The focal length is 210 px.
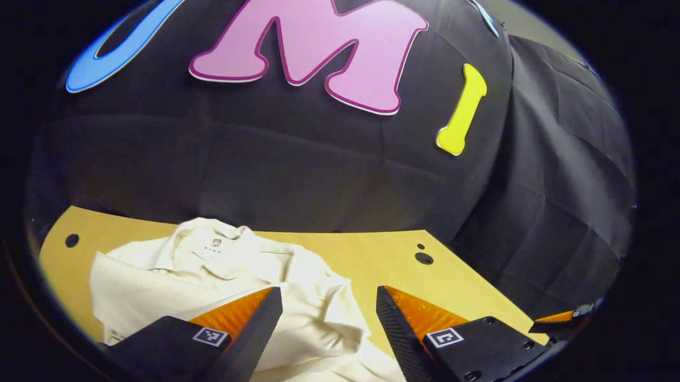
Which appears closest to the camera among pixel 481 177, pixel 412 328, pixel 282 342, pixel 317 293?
pixel 412 328

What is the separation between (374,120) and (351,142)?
65 millimetres

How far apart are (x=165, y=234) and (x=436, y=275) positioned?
24.29 inches

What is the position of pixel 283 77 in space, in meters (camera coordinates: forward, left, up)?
(0.259, 0.084, 0.198)

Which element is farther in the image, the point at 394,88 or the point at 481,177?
the point at 481,177

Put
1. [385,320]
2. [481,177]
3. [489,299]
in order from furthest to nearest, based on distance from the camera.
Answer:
[481,177] → [489,299] → [385,320]

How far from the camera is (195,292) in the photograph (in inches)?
8.69

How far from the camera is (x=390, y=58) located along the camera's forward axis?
29.2cm

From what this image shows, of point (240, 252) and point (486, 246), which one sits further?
point (486, 246)

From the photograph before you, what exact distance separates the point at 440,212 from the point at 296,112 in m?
0.569

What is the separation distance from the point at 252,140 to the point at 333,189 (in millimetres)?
194

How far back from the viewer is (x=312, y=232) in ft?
1.539

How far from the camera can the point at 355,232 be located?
1.714 feet

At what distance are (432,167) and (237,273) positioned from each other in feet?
1.703

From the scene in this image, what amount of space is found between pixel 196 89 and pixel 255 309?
324 mm

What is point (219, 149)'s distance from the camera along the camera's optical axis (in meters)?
0.286

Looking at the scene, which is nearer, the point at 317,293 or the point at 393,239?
the point at 317,293

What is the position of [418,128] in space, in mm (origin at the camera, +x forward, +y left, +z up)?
(411, -174, 159)

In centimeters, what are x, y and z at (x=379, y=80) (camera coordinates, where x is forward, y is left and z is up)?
(31.3, -7.3, 22.7)

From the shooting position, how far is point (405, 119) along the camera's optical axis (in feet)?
1.264

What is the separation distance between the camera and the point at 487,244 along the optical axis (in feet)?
2.166

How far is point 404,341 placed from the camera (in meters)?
0.072

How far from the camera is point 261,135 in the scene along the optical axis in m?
0.301
